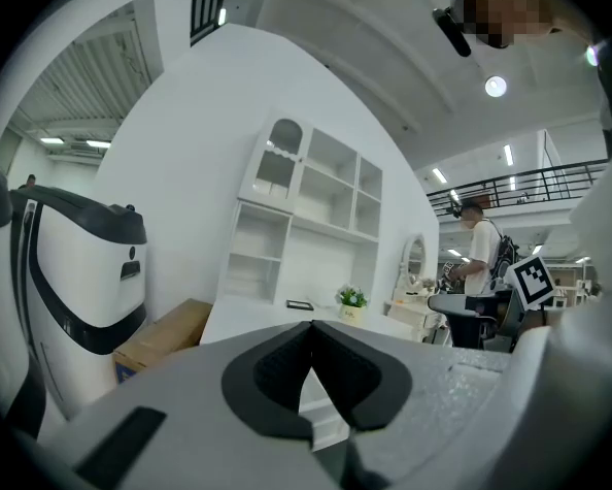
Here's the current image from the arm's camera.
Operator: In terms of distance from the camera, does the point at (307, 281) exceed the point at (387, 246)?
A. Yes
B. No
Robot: B. No
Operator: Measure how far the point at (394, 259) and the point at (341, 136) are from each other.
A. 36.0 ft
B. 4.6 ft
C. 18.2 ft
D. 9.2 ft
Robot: B. 4.6 ft
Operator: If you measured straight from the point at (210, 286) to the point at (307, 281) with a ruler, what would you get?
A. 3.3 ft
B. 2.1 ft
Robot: B. 2.1 ft
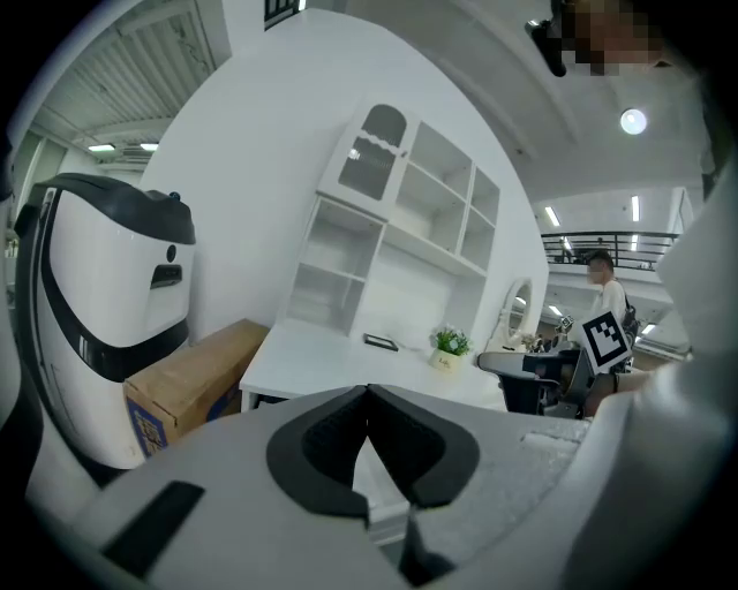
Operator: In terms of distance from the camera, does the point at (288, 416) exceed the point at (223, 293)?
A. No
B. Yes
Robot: A. No
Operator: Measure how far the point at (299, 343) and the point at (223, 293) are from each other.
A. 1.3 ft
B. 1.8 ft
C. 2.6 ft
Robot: B. 1.8 ft
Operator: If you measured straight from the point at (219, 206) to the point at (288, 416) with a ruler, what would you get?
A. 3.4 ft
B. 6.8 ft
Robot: A. 3.4 ft
